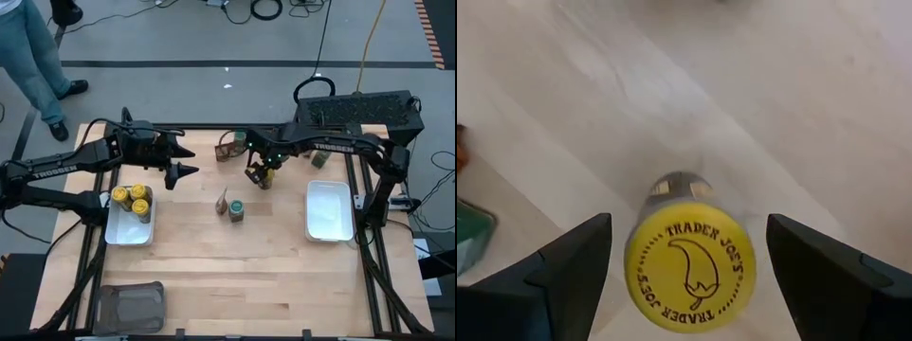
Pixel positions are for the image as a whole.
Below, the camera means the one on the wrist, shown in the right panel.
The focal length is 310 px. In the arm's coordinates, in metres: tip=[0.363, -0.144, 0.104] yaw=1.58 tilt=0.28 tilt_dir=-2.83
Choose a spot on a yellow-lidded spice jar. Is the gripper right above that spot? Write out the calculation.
Yellow-lidded spice jar: pixel (689, 266)
Spot straight below the gripper: (689, 223)
Error right in the image ≈ 0.001 m
Error up in the image ≈ -0.014 m
Image right, in the arm's axes = (cos(yaw), sin(yaw)) = (cos(1.58), sin(1.58)) = (-0.009, 1.000)
Image up, in the arm's axes = (-sin(yaw), cos(yaw)) = (-1.000, -0.009)
Move = error right × image right + error up × image up = 0.001 × (-0.009, 1.000) + (-0.014) × (-1.000, -0.009) = (0.014, 0.001) m
New position = tip + move = (0.363, -0.144) + (0.014, 0.001) = (0.377, -0.143) m
Distance to move = √(0.014² + 0.001²) = 0.014 m
Lined up (within 0.02 m)? 0.014 < 0.02, so yes
